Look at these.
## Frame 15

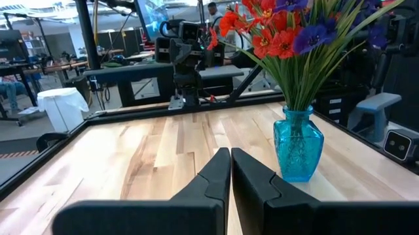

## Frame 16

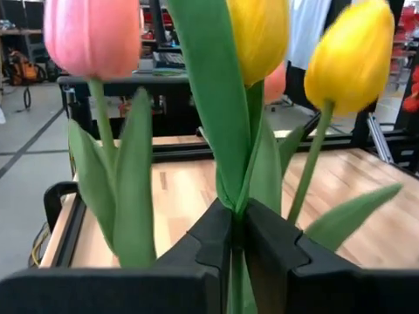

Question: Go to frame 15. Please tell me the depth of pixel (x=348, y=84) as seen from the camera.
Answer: 79.0 cm

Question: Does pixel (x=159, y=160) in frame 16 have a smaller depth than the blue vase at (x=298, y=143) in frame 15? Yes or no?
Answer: no

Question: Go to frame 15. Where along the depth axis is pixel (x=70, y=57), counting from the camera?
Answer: 446.6 cm

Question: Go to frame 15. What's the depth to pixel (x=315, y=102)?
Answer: 79.9 cm

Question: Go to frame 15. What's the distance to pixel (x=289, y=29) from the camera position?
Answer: 23.4 cm

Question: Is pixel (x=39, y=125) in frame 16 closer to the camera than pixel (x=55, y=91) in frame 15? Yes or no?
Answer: no

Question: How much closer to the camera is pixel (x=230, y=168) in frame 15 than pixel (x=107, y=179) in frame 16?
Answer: 4.8 cm

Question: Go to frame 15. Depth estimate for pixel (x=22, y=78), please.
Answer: 364.9 cm

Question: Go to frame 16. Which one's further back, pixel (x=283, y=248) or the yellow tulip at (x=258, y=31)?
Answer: the yellow tulip at (x=258, y=31)

